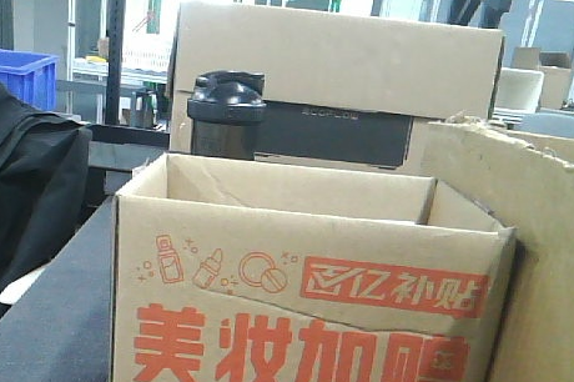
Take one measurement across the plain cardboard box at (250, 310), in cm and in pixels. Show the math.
Actual size ~ 19.3 cm
Endpoints: (115, 292), (490, 344)
Size in pixels = sqrt((490 - 115)**2 + (344 - 292)**2) = 379 px
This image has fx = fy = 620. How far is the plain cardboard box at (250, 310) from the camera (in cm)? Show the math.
Depth = focal length * actual size / size in pixels = 620 * 19.3 / 379 = 31.6 cm
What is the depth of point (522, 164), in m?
0.313
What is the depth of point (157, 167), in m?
0.412
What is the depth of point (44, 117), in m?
1.009
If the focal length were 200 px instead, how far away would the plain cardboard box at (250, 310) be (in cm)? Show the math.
Depth = focal length * actual size / size in pixels = 200 * 19.3 / 379 = 10.2 cm
